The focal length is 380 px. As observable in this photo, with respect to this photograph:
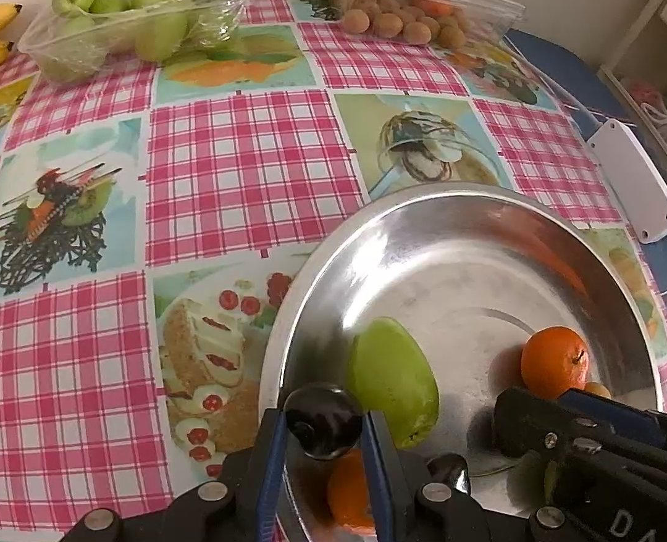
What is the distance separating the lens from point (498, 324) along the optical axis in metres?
0.194

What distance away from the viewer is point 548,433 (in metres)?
0.100

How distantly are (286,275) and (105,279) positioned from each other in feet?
0.307

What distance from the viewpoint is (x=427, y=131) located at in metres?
0.251

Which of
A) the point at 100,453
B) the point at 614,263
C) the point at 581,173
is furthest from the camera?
the point at 581,173

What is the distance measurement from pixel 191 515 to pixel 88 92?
29.6cm

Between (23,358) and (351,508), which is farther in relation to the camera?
(23,358)

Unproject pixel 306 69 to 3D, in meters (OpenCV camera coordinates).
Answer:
(-0.019, -0.153, 0.257)

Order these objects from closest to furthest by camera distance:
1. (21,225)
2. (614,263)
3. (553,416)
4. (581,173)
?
(553,416) < (21,225) < (614,263) < (581,173)

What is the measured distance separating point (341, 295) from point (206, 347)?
6.6 cm

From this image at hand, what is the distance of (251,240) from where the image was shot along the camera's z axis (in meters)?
0.190

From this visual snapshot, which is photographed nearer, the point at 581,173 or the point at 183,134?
the point at 183,134

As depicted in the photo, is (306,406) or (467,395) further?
(467,395)

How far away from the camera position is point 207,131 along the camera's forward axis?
8.59 inches

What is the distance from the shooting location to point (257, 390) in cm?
15.9

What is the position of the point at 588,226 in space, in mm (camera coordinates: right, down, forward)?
(198, -41, 247)

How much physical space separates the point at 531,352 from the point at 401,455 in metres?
0.112

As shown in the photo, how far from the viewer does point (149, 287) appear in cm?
17.0

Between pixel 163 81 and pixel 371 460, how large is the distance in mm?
274

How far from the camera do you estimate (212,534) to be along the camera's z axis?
63 millimetres

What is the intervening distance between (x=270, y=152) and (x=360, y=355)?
0.135 m

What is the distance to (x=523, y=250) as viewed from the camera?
20.6 centimetres

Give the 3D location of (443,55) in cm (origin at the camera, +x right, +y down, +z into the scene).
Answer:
(10.5, -21.0, 31.1)
